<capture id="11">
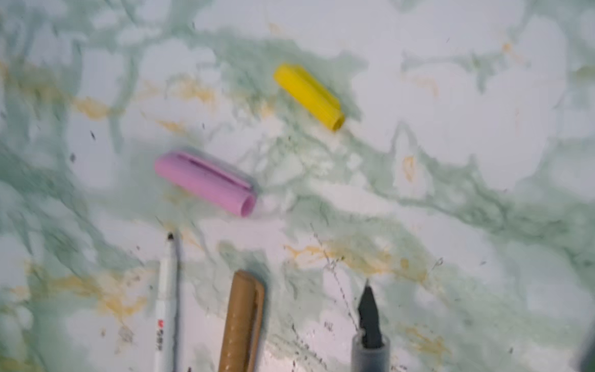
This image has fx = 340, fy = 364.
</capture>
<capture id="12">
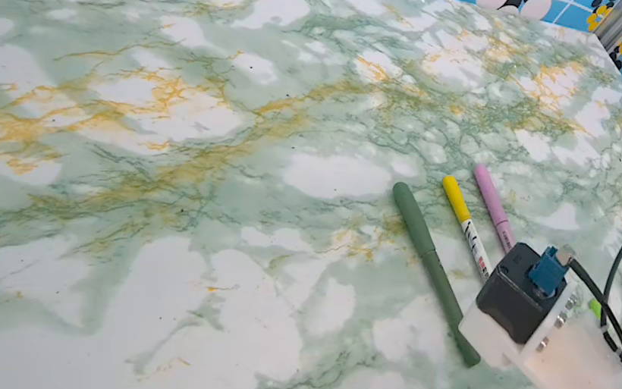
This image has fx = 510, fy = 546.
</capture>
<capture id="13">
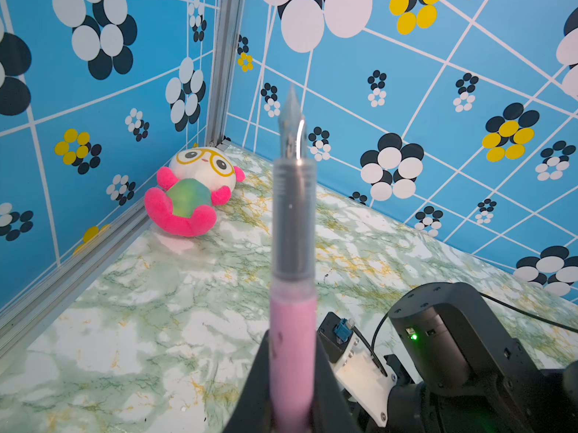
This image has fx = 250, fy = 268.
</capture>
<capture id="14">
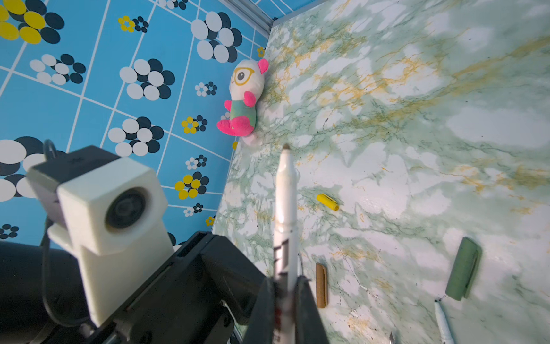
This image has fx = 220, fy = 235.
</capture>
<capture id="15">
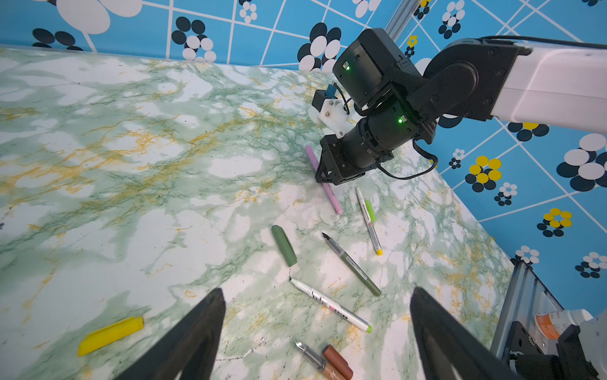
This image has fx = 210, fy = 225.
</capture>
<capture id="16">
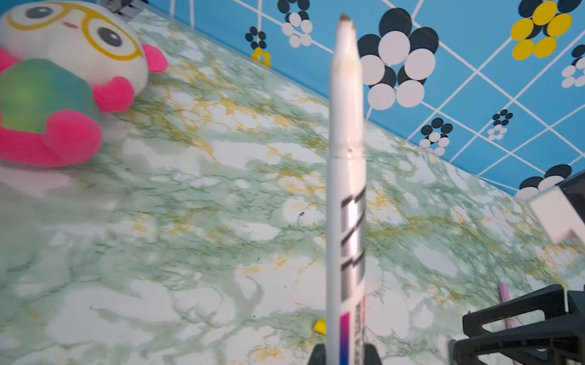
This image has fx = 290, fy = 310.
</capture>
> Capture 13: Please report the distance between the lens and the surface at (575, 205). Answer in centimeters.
56.1 centimetres
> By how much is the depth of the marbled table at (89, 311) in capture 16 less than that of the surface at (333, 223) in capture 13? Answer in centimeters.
29.5 centimetres
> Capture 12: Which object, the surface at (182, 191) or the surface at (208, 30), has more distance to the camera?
the surface at (208, 30)
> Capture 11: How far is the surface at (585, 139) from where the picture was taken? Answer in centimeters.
13.8 centimetres
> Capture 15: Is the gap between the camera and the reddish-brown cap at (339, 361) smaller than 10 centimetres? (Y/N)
N
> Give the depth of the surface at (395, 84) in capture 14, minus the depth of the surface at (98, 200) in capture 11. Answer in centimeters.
7.9 centimetres
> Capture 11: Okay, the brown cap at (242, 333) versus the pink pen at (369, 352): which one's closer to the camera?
the pink pen
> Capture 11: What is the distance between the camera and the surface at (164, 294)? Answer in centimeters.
19.6 centimetres
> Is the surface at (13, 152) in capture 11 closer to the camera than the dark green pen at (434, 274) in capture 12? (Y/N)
Y
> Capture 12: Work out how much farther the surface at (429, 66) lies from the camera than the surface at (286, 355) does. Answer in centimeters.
19.4 centimetres
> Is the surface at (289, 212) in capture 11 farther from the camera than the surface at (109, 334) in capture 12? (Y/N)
N
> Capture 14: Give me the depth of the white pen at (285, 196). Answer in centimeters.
8.1 centimetres
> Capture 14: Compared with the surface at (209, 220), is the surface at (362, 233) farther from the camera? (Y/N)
N
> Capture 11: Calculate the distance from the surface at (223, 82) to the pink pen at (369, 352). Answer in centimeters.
16.6 centimetres
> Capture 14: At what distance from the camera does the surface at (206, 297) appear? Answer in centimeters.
15.0 centimetres
